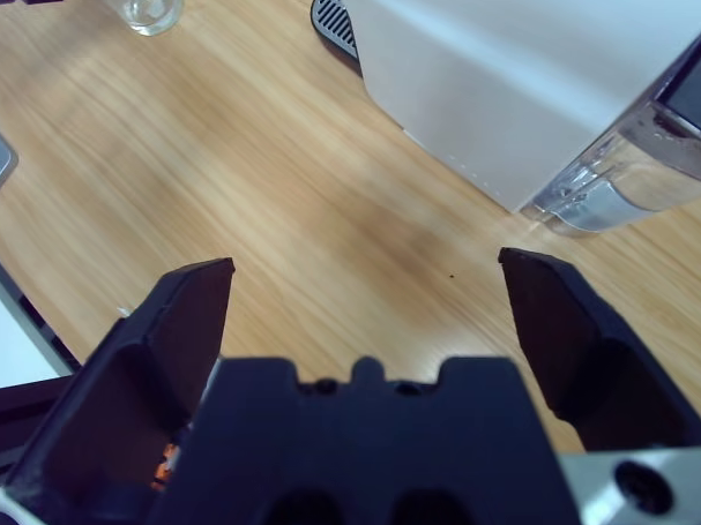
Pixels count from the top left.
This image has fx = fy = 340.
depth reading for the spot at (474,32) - 166 mm
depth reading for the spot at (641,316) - 265 mm
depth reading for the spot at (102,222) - 366 mm
